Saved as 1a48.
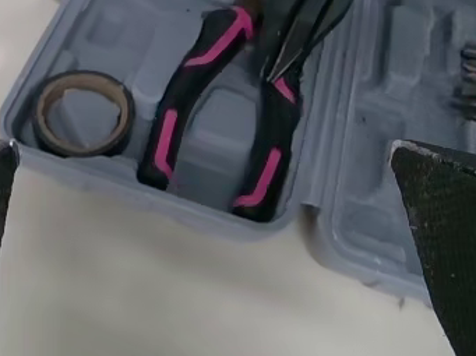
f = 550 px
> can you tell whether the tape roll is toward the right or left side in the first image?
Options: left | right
left
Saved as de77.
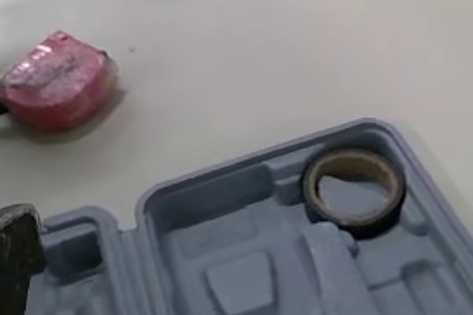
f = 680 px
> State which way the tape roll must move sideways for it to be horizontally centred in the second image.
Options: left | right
left
